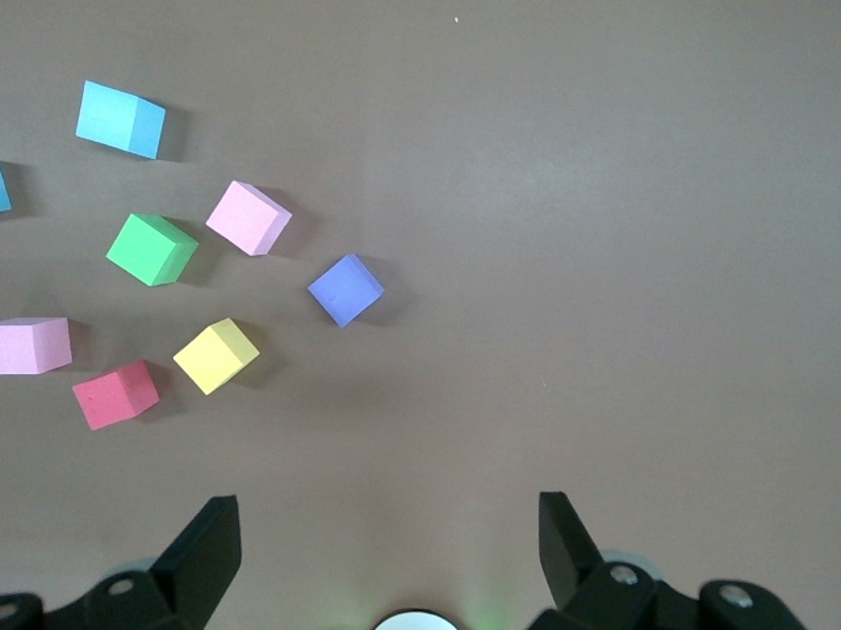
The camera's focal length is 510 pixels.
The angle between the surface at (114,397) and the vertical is 89 degrees.
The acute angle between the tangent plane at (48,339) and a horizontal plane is 81 degrees.
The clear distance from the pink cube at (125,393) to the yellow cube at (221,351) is 7 cm.
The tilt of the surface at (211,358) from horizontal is 0 degrees.
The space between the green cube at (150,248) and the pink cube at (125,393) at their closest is 11 cm.
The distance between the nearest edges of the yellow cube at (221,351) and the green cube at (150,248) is 7 cm.
